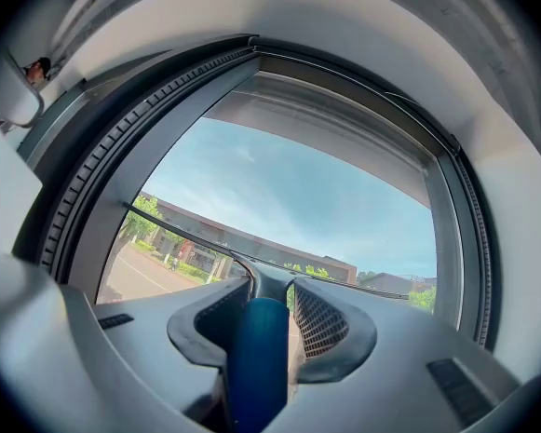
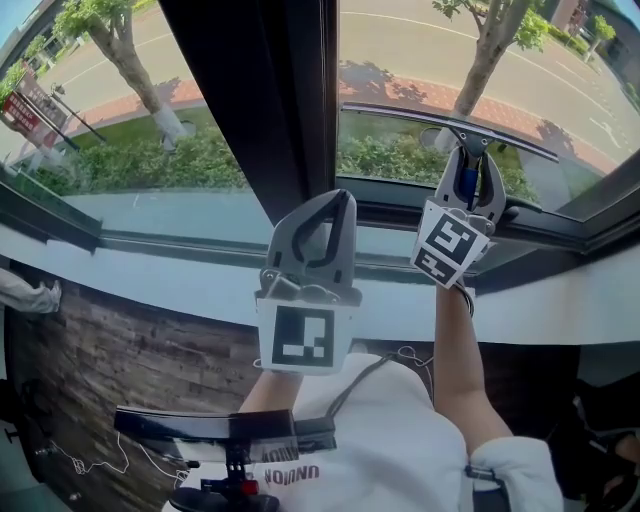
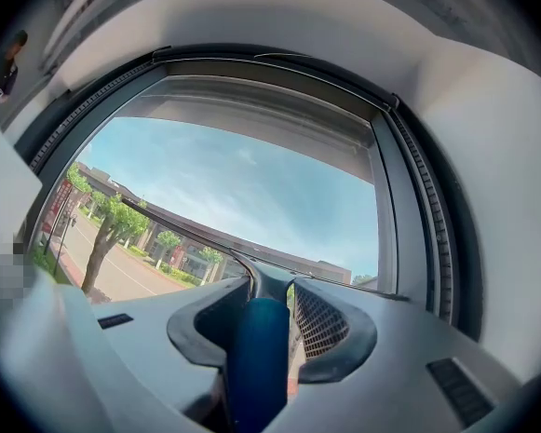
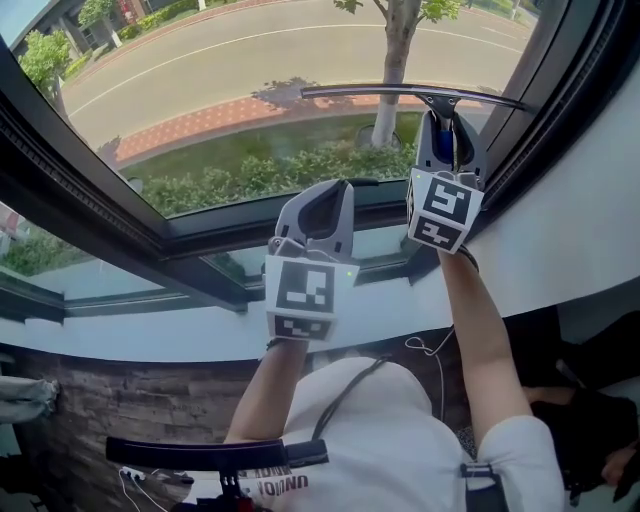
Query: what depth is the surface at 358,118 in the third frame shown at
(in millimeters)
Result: Approximately 339 mm
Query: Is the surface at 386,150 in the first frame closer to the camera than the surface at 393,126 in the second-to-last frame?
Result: No
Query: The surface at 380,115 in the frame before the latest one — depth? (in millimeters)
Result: Approximately 276 mm
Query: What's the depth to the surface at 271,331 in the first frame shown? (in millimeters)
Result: Approximately 69 mm
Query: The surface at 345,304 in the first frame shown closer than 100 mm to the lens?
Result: Yes
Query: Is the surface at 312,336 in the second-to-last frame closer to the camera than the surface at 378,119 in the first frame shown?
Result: Yes
